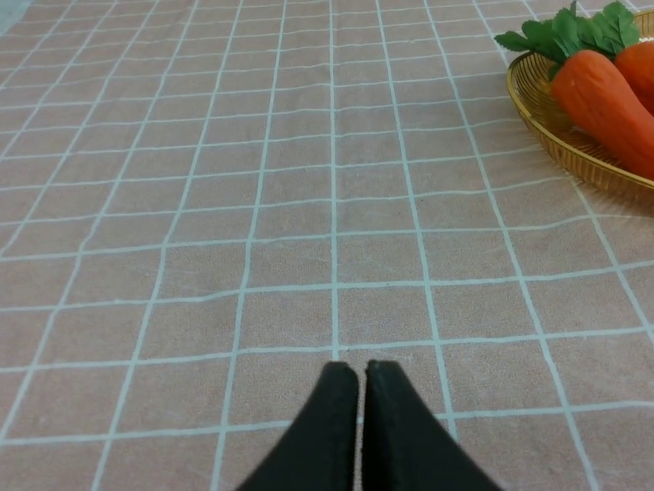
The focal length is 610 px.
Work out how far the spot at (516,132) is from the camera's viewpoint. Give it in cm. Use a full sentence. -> The spot at (516,132) appears at a camera distance of 43 centimetres.
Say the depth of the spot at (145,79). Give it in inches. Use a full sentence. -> Measured from the camera, the spot at (145,79) is 21 inches away.
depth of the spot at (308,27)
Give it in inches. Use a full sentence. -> From the viewpoint of this photo, the spot at (308,27) is 23 inches away.
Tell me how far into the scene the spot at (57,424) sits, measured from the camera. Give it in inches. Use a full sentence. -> The spot at (57,424) is at a depth of 10 inches.
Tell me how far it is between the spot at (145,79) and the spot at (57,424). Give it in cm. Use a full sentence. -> The distance of the spot at (145,79) from the spot at (57,424) is about 34 centimetres.
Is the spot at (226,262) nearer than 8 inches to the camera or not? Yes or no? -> no
